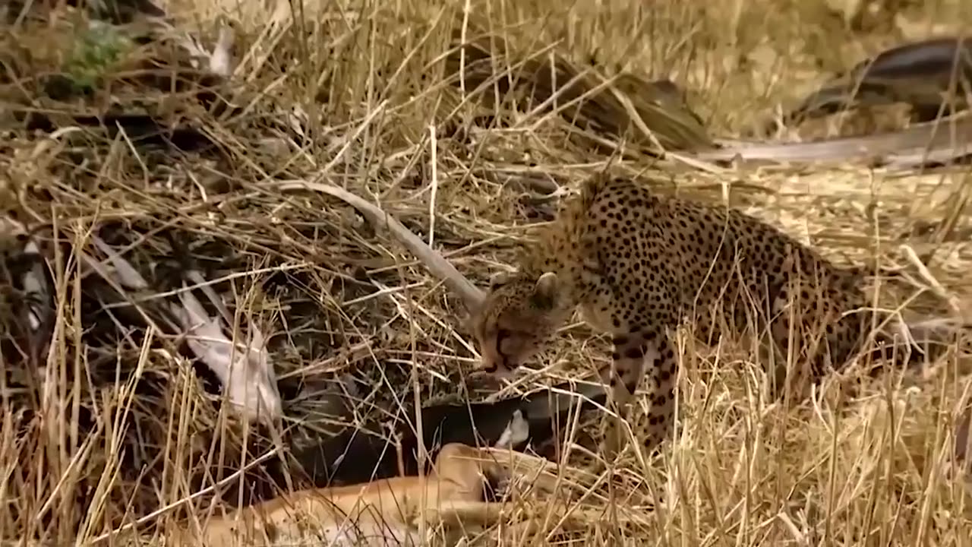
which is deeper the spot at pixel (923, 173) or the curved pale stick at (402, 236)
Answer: The more distant is the spot at pixel (923, 173).
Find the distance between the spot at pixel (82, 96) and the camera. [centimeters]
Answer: 383.5 cm.
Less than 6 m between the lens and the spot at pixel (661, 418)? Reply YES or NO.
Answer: YES.
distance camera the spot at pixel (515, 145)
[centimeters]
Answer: Depth: 422.1 cm.
